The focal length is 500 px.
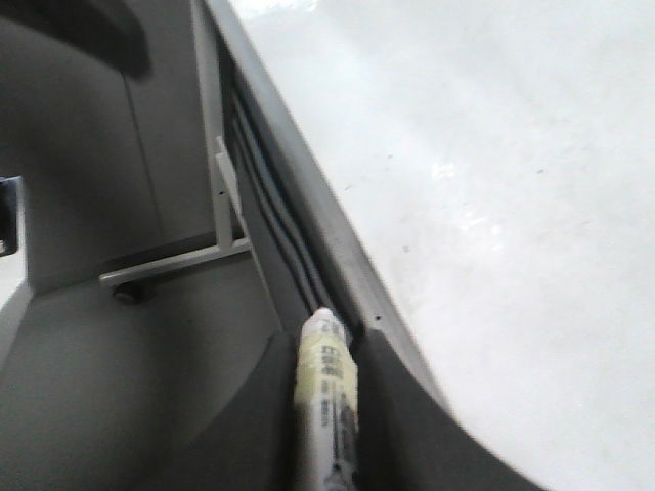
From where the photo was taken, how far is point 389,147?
0.995ft

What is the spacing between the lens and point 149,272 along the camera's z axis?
1.299m

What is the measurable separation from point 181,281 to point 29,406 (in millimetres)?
427

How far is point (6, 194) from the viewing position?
1.282ft

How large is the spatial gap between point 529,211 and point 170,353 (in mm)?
1117

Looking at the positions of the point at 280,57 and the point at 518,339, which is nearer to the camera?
the point at 518,339

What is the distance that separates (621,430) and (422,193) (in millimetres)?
143

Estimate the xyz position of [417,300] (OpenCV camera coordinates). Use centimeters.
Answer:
(4.5, 3.4, 26.4)

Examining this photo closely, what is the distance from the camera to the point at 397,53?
1.051ft

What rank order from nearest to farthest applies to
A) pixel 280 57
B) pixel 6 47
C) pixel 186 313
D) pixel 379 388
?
pixel 379 388 < pixel 280 57 < pixel 6 47 < pixel 186 313

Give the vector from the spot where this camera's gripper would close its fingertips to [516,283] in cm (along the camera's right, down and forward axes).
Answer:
(8.6, -0.9, 11.9)

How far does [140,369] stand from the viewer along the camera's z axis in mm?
1179

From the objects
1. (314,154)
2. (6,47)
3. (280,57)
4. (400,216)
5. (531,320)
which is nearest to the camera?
(531,320)

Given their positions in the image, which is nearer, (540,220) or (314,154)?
(540,220)

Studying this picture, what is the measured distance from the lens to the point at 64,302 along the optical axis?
1280 millimetres

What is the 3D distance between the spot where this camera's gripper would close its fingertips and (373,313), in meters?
0.157

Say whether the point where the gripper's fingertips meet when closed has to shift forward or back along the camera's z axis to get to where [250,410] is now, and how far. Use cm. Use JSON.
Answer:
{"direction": "back", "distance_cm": 3.7}

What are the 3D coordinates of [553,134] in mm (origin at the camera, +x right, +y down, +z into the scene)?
(107, -48, 243)

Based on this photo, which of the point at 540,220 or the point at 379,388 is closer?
the point at 379,388

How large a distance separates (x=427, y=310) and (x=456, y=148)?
0.089 m

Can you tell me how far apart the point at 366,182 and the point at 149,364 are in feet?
3.426

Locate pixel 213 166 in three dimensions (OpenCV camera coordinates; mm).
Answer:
(-247, -143, 1045)

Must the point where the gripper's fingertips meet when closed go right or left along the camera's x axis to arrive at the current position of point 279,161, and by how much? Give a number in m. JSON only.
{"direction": "left", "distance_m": 0.039}

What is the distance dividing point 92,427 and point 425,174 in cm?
108.3

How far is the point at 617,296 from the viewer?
0.210 m

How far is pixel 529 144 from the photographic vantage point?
24.9 cm

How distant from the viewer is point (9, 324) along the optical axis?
400 mm
